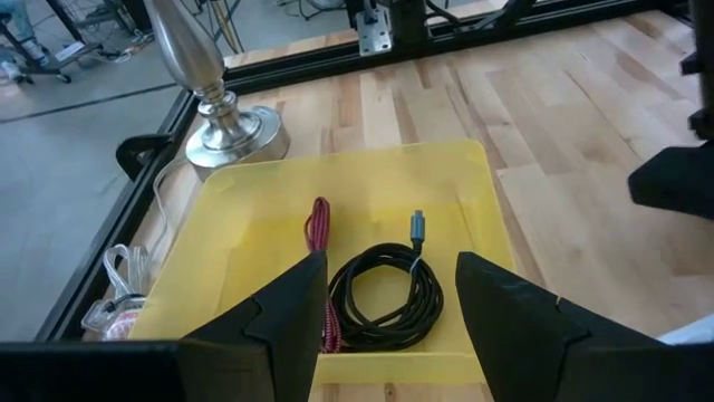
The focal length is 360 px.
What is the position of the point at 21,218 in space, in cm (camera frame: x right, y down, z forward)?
(-192.2, 7.0, 203.1)

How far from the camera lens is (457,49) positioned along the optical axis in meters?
0.607

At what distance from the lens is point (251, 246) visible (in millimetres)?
386

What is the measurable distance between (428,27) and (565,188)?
0.398 meters

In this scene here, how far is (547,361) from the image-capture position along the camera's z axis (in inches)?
2.49

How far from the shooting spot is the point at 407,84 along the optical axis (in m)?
0.564

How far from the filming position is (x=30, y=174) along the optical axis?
93.17 inches

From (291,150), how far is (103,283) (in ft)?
0.882

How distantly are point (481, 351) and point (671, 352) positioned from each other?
52 mm

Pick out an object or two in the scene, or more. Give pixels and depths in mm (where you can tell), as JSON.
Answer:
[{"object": "yellow bin", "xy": [247, 257], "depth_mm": 377}, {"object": "coiled black cable", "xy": [386, 295]}]

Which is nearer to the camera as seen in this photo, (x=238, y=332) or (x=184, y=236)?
(x=238, y=332)

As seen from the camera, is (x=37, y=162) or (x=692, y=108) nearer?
(x=692, y=108)

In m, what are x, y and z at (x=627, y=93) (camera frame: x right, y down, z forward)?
(0.332, -0.140, 0.443)

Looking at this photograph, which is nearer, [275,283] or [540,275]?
[275,283]

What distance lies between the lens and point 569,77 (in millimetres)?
492

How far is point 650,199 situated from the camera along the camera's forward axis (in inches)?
9.66

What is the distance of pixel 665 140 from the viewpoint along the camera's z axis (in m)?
0.377

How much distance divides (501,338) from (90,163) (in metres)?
2.846
